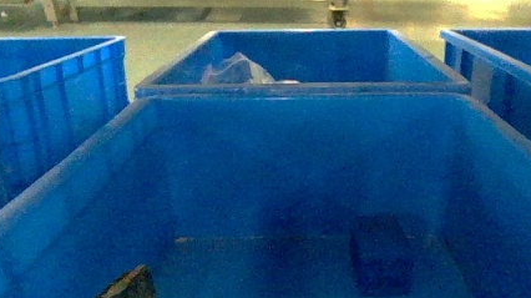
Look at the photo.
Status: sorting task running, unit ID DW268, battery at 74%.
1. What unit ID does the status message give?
DW268
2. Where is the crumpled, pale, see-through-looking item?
It is in the blue bin just behind the nearest one.
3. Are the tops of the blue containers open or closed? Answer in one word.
Open
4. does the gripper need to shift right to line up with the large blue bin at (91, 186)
No.
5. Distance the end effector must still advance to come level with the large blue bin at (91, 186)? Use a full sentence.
Moving straight along its axis, the tool tip reaches the level of the large blue bin at (91, 186) after 8.4 in.
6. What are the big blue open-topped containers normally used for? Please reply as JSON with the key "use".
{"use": "storing and moving items"}
